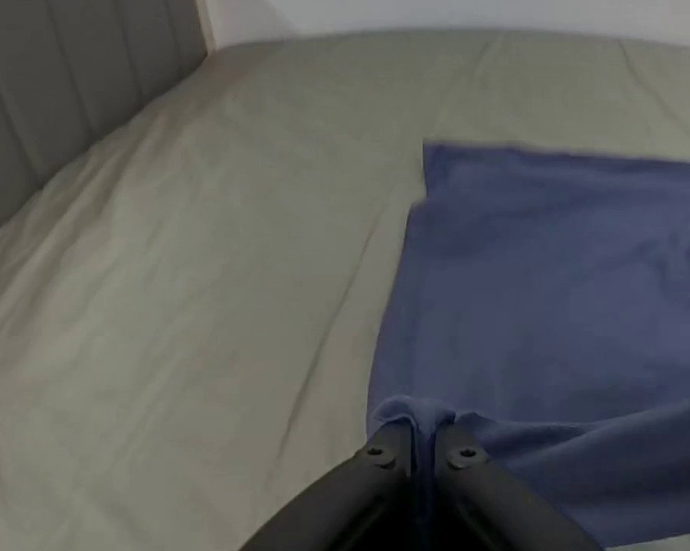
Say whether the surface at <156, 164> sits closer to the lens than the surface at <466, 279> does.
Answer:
no
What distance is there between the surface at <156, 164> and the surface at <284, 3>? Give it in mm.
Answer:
650
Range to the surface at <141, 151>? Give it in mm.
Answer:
588
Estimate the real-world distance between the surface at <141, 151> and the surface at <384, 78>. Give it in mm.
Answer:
393
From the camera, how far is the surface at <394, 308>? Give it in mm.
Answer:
306
